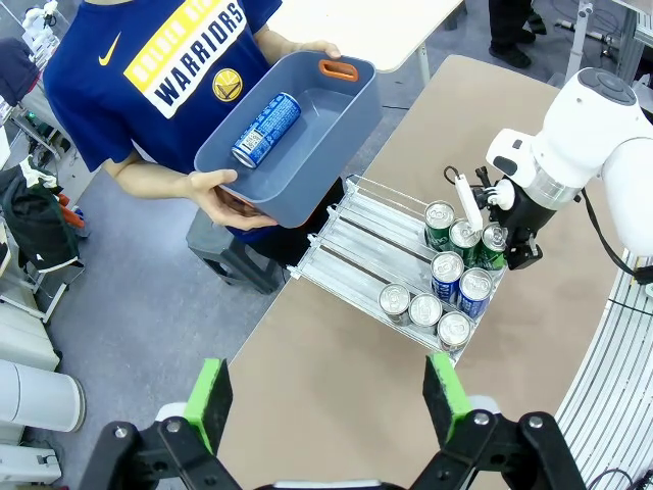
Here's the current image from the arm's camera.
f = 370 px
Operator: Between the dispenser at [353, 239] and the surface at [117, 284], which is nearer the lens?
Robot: dispenser at [353, 239]
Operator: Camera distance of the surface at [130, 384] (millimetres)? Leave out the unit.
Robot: 1798
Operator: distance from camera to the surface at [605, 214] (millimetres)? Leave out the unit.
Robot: 616
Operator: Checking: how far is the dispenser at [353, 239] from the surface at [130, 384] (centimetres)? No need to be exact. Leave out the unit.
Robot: 177
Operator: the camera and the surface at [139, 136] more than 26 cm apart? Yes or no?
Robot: Yes
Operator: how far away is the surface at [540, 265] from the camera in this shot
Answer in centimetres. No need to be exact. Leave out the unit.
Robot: 63
